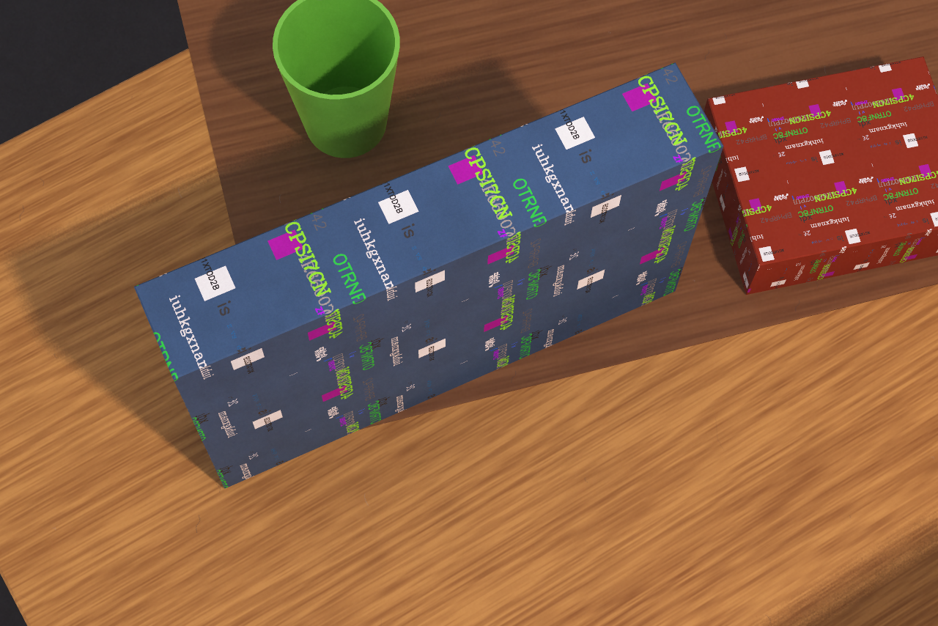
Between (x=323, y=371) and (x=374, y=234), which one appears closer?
(x=374, y=234)

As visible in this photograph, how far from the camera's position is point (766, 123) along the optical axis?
1068mm

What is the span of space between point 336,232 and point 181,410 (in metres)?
0.235

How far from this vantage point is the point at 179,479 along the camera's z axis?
103.2 centimetres

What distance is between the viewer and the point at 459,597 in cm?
100.8

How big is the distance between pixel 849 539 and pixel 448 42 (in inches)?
16.46

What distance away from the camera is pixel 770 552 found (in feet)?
3.346

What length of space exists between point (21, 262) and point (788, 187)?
1.594 ft

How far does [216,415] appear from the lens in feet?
2.987

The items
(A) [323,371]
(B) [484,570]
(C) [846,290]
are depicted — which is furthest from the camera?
(C) [846,290]

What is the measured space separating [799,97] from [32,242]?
49.7 centimetres

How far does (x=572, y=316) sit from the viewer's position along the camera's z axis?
103.1 cm

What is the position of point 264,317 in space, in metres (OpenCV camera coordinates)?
(-0.102, 0.002, 0.850)

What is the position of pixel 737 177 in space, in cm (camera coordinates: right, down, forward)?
(16.7, -8.4, 105.4)

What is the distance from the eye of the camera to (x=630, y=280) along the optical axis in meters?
1.019

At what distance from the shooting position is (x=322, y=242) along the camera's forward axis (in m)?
0.865

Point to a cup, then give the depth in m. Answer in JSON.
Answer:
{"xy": [339, 65], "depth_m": 1.104}

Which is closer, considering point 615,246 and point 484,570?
point 615,246
